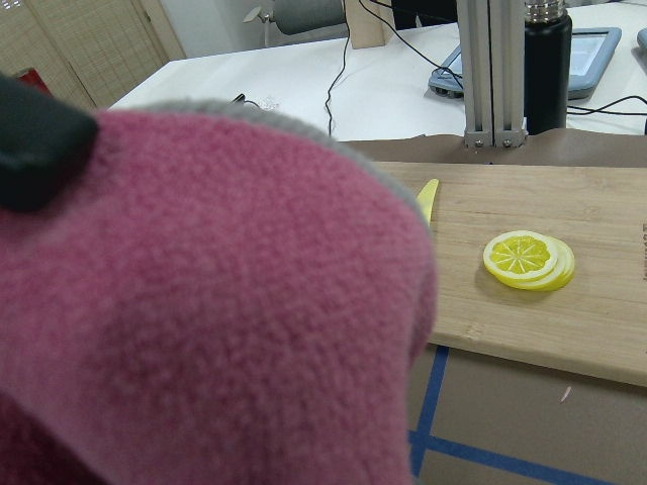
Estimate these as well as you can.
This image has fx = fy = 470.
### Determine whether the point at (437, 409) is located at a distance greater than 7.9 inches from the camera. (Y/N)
Y

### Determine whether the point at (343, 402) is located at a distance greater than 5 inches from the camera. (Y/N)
N

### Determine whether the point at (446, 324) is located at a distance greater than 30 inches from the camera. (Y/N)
N

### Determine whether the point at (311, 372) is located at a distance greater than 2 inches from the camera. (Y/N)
Y

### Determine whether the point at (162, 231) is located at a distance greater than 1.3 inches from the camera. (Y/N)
Y

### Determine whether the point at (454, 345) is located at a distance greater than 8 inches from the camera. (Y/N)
Y

